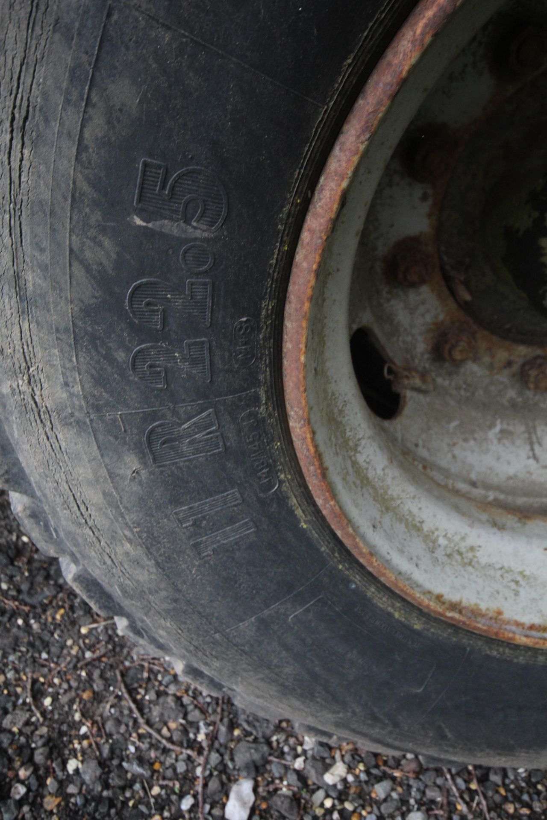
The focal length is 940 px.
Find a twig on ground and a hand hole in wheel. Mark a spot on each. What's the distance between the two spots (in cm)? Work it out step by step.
Twig on ground: at (149, 727), depth ~ 93.0 cm
Hand hole in wheel: at (373, 375), depth ~ 85.8 cm
Offset across the image ~ 40.8 cm
Depth offset = 93.0 - 85.8 = 7.2 cm
Total distance = sqrt(offset across the image**2 + depth offset**2) = sqrt(40.8**2 + 7.2**2) = 41.4 cm
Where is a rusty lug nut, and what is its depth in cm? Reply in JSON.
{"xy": [430, 153], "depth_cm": 81.1}
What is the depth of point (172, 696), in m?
0.951
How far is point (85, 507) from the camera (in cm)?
70.5
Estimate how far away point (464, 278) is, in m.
0.848
